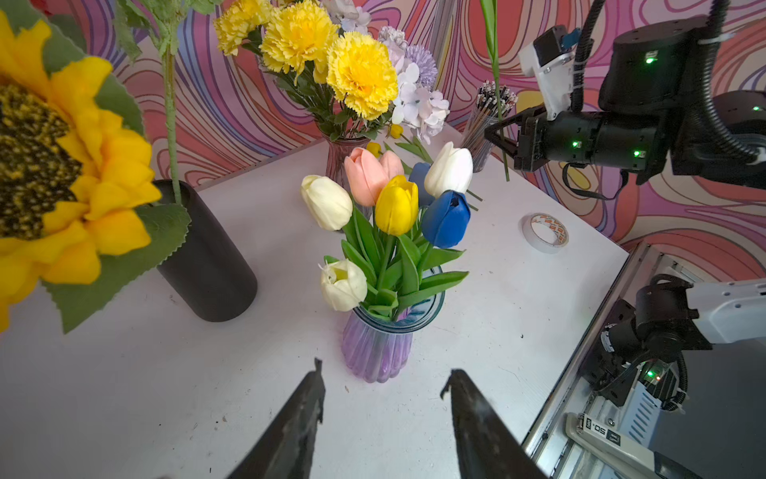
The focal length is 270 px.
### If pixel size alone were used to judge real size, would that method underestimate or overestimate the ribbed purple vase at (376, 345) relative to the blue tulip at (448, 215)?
Underestimate

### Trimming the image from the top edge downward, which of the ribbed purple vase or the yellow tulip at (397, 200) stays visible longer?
The ribbed purple vase

